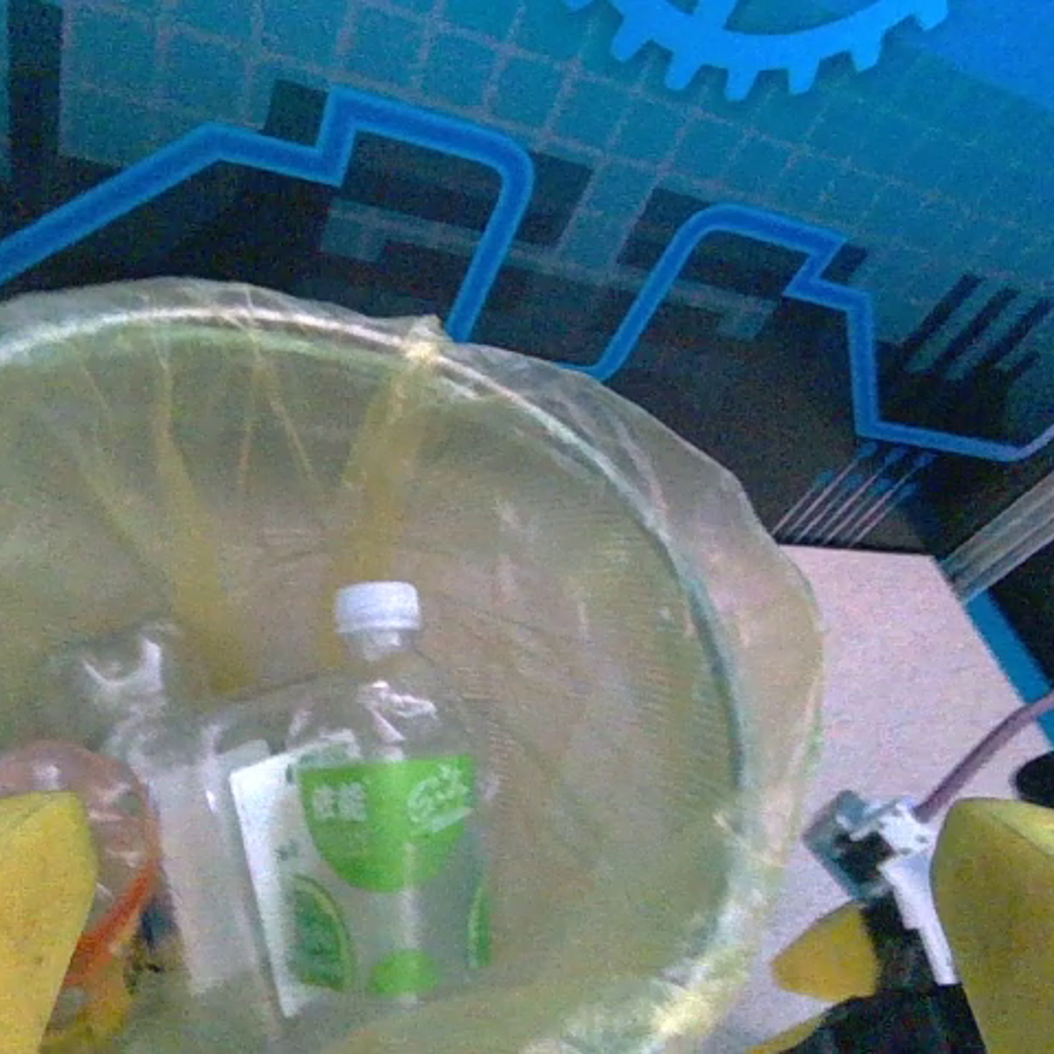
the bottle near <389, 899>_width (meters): 0.063
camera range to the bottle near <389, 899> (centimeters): 27.4
